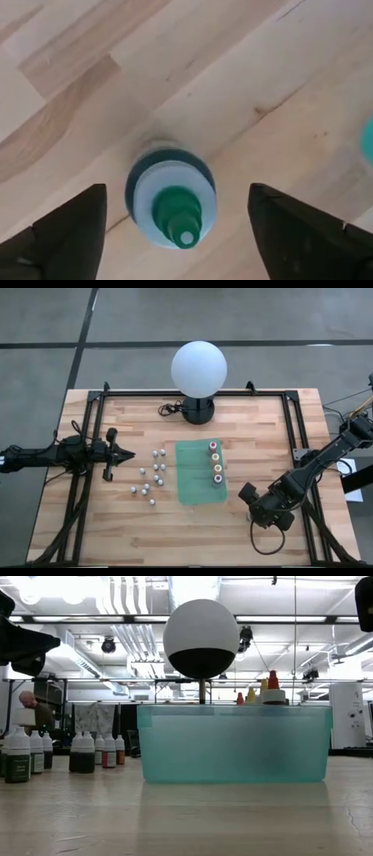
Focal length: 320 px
How far back from the lens is pixel [170, 222]? (in meters) Round it. Answer in JSON.
Answer:
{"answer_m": 0.08}
How far back from the lens is the green-topped food coloring bottle seen at [176, 207]? (in meters) Round it. Answer in JSON.
Answer:
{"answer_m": 0.09}
How far back from the lens is pixel [290, 220]? (in meters) Round it. Answer in JSON.
Answer:
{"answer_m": 0.08}
